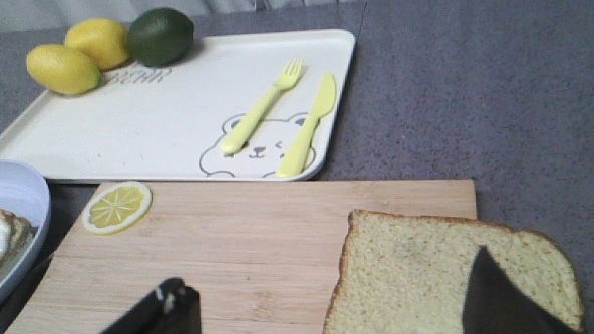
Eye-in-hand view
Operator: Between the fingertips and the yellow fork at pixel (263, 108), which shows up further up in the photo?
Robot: The yellow fork at pixel (263, 108).
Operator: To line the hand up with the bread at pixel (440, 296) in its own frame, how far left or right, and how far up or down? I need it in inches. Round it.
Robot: right 3; down 4
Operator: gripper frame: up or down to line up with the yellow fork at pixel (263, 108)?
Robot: down
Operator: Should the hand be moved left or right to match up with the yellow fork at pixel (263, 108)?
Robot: left
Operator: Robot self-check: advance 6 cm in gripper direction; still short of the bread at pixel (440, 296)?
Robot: Yes.
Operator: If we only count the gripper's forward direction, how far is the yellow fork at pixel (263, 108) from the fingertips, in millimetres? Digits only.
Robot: 402
